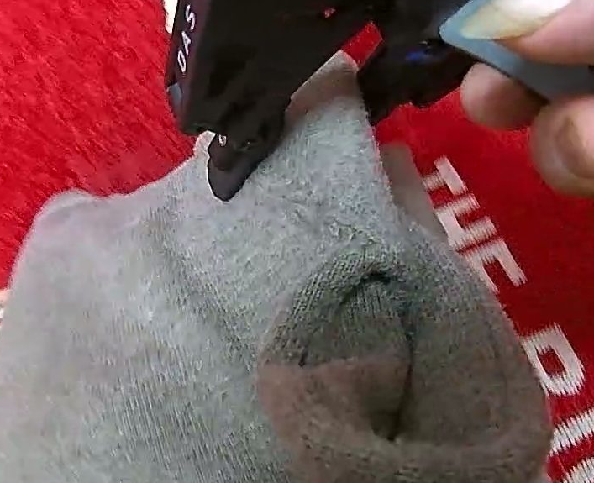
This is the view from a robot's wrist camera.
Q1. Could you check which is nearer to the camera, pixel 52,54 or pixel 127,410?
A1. Pixel 127,410.

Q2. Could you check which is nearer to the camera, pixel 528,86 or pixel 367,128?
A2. Pixel 528,86.

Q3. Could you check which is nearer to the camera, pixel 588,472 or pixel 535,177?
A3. Pixel 588,472.

